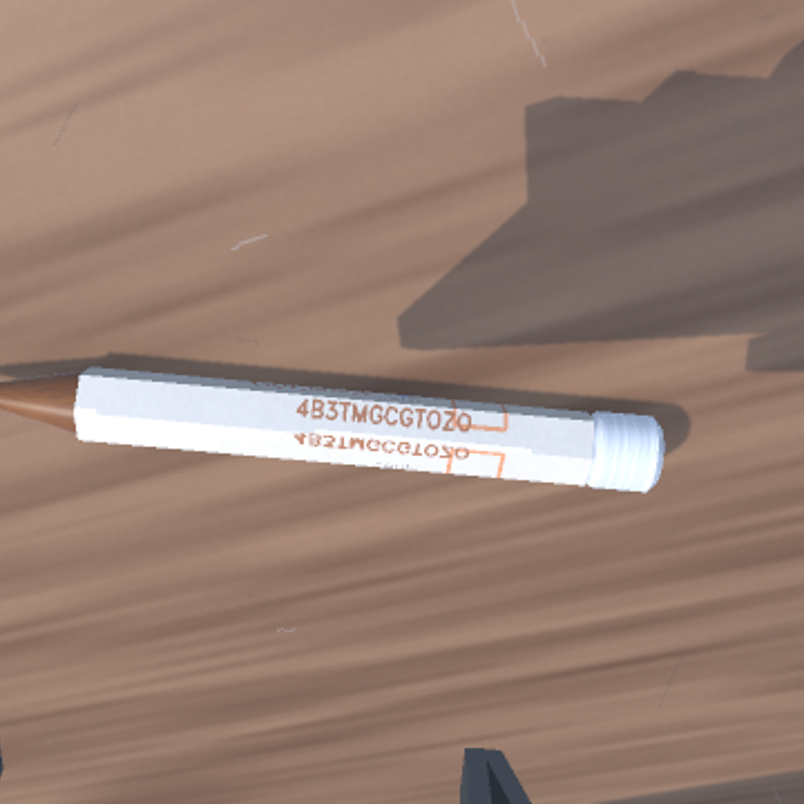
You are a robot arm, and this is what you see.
The left/right displacement of the pencil at pixel (338, 425) relative to the tool tip is 0.6 centimeters to the right.
To point right at the surface at (27, 405), I need to shift 3.3 centimeters to the left and 0.3 centimeters up.
The surface at (275, 764) sits 13.0 centimeters from the gripper's fingertips.
The gripper's vertical error to the pencil at pixel (338, 425), expressed in its own frame, is 0.2 centimeters up.
